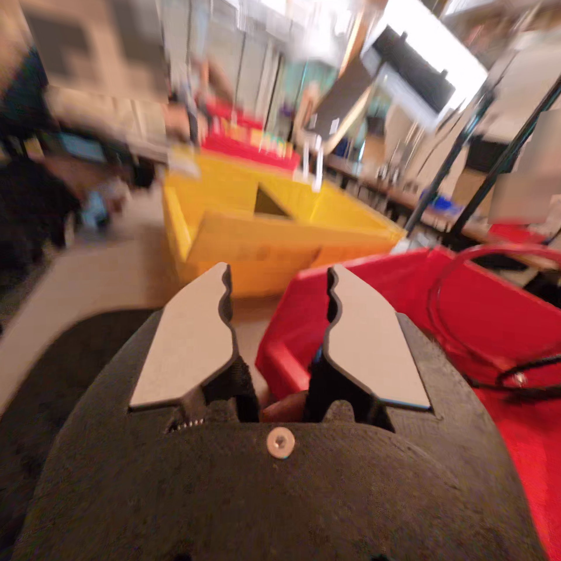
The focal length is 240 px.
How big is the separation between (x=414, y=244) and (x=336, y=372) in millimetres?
581

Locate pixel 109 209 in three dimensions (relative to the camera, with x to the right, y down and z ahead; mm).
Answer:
(-220, -92, 303)

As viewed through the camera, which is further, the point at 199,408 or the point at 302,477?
the point at 199,408

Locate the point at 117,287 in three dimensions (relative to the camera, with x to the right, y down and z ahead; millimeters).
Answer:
(-163, 7, 234)

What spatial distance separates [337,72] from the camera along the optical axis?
455.2cm

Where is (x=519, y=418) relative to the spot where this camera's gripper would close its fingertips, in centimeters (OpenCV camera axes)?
(25.0, 15.3, 10.1)

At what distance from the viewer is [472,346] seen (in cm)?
29.8

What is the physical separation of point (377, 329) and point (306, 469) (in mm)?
52

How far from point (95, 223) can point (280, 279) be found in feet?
0.827

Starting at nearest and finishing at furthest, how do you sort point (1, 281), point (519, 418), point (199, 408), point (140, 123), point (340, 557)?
1. point (340, 557)
2. point (199, 408)
3. point (1, 281)
4. point (519, 418)
5. point (140, 123)

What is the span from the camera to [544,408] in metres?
0.259

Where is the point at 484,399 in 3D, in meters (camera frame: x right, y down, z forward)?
(0.222, 0.130, 0.256)

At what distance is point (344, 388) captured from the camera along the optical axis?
0.068 meters

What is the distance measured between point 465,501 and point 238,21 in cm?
686.5

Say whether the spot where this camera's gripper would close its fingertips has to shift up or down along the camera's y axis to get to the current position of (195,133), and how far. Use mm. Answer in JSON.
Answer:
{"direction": "up", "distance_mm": 391}

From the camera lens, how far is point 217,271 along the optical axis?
11.6 centimetres

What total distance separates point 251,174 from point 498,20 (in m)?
5.066

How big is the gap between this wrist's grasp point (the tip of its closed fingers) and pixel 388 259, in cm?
14.1

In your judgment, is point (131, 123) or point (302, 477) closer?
point (302, 477)

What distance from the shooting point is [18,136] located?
0.691ft

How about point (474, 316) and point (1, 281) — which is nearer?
point (1, 281)

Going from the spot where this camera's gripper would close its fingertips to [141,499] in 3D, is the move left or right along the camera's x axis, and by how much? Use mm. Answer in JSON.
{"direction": "left", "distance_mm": 25}

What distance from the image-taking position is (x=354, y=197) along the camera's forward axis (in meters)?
4.519

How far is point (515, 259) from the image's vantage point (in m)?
1.382

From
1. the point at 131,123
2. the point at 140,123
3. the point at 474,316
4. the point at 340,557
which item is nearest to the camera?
the point at 340,557

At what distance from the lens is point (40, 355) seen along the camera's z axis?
148mm

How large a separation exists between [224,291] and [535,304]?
0.343m
